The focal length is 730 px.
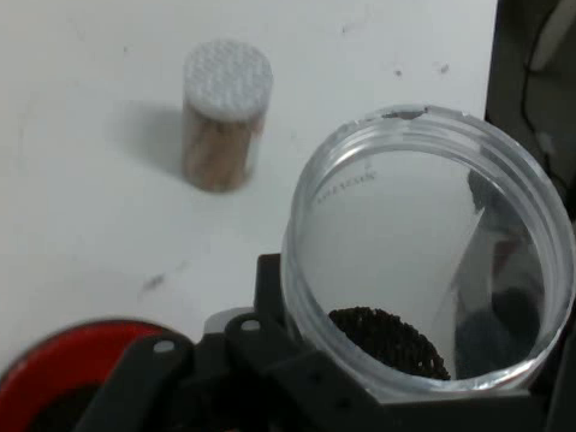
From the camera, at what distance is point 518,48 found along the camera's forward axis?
1.473 metres

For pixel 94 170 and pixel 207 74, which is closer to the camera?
pixel 207 74

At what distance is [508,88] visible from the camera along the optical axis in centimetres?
142.1

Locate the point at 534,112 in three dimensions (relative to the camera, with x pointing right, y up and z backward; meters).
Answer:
(0.471, 0.198, -1.399)

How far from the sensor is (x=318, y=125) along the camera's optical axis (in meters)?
0.646

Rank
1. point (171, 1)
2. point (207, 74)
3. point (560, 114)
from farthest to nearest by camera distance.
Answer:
point (560, 114) > point (171, 1) > point (207, 74)

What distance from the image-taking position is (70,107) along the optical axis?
61.7cm

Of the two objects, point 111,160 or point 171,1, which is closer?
point 111,160

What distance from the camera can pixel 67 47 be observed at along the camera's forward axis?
25.53 inches

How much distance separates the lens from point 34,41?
64.6 centimetres

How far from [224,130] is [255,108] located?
0.100 feet

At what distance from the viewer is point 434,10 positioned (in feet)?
2.430

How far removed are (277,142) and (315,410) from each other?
532 millimetres

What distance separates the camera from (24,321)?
52.1 centimetres

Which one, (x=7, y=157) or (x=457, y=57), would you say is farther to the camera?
(x=457, y=57)

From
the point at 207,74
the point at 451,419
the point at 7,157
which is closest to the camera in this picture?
the point at 451,419

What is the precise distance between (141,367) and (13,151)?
0.504 m

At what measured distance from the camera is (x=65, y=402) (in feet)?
1.561

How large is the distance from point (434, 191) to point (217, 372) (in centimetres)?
9.3

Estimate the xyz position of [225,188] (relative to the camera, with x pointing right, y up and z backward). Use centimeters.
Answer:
(-5.1, 2.3, -59.1)

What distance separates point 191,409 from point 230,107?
0.379m

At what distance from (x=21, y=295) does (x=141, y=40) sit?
0.866 feet

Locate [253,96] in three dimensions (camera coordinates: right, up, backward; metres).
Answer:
(-0.024, 0.083, -0.503)
